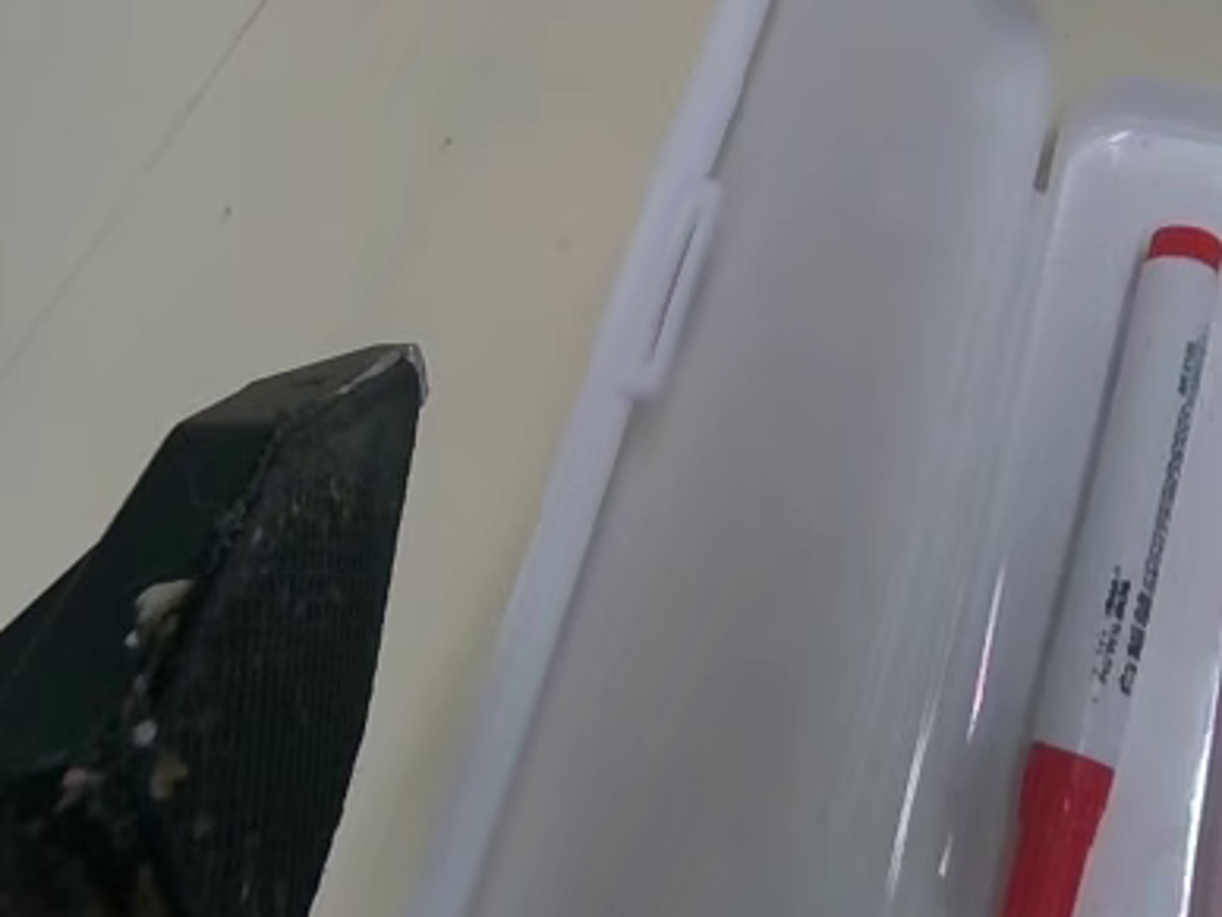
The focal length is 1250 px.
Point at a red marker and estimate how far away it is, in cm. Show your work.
Position in the image: (1125, 521)
Edges: (1064, 588), (1153, 609)
Size in pixels = √((1153 − 1064)² + (609 − 588)²) = 91 px
Physical size ≈ 1.4 cm
Depth = focal length × physical size ÷ size in pixels = 1250 × 1.4 ÷ 91 = 19.2 cm
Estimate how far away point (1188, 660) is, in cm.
19.5
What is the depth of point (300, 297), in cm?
26.4
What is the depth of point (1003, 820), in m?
0.190
